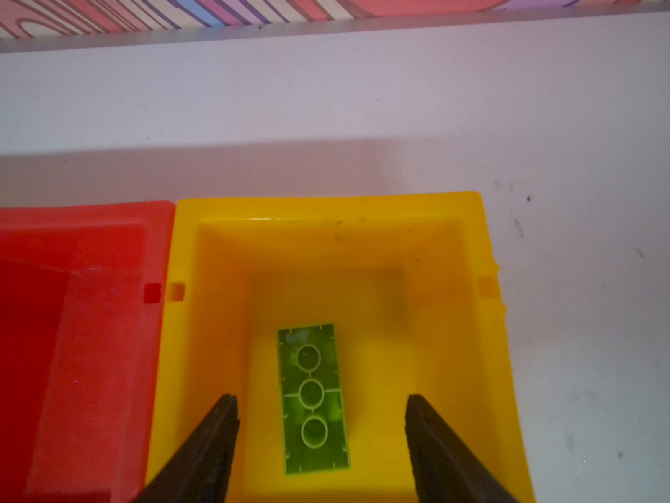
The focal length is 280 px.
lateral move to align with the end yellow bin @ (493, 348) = 2.3 inches to the right
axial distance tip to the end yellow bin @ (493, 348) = 0.4 inches
